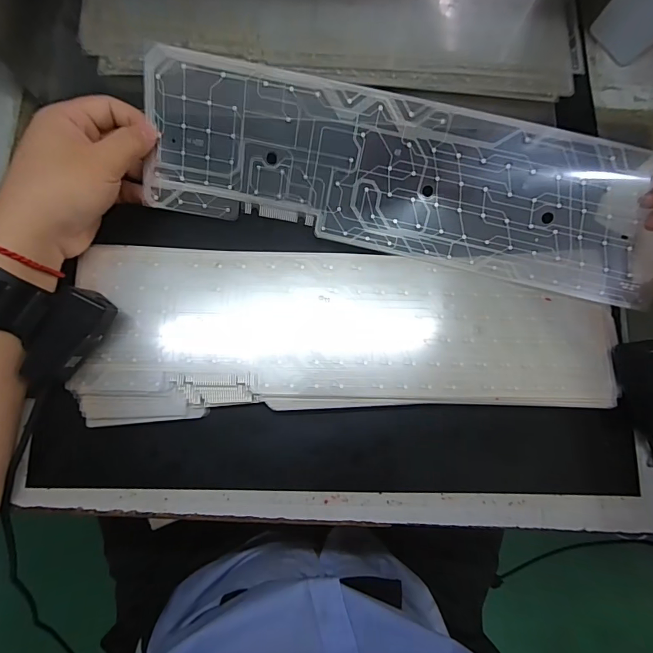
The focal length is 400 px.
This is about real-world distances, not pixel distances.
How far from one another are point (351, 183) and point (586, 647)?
79.5 cm

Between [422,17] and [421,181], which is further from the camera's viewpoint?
[422,17]

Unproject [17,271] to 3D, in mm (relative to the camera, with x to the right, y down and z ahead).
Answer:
(-208, -37, 268)

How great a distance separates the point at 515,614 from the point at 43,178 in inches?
36.03

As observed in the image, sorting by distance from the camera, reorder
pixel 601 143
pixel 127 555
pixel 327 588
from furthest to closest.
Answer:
1. pixel 127 555
2. pixel 327 588
3. pixel 601 143

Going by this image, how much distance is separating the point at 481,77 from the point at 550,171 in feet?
0.442

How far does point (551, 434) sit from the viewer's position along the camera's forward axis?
1.029 ft

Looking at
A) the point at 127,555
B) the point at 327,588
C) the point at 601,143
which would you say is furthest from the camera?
the point at 127,555

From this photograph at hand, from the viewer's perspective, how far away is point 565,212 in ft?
1.001

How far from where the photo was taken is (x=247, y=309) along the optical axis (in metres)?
0.311

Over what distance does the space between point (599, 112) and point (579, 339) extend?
0.775ft

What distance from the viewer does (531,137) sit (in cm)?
28.4

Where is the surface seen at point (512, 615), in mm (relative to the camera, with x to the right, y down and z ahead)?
(334, 519, 700)

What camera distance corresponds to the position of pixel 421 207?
31.7cm

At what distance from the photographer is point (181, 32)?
0.361 meters

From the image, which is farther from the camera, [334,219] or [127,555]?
[127,555]

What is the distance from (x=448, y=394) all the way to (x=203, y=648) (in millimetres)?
291

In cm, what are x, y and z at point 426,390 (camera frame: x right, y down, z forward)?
(7.7, 4.9, 30.4)

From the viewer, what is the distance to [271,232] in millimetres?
337

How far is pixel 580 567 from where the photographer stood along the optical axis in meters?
0.630

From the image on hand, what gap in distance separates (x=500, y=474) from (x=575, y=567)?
0.501 meters

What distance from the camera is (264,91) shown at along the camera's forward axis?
29.2 cm

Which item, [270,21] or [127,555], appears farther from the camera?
[127,555]
